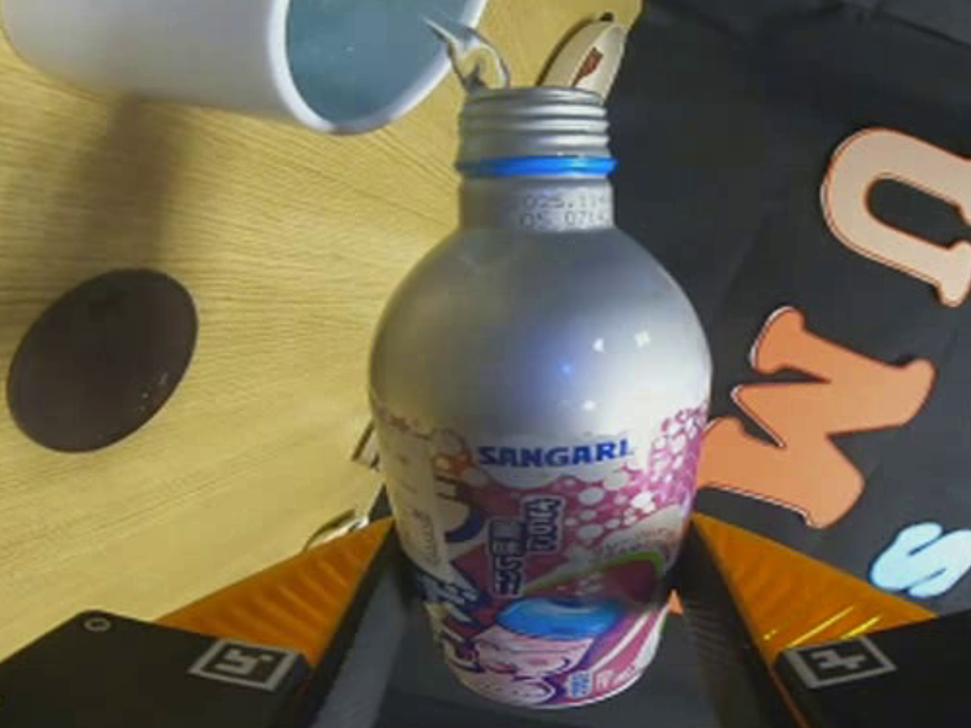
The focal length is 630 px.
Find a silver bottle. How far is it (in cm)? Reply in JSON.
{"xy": [540, 350], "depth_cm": 10.0}
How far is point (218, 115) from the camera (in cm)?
22.7
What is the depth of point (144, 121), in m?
0.190
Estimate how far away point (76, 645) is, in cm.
6.3
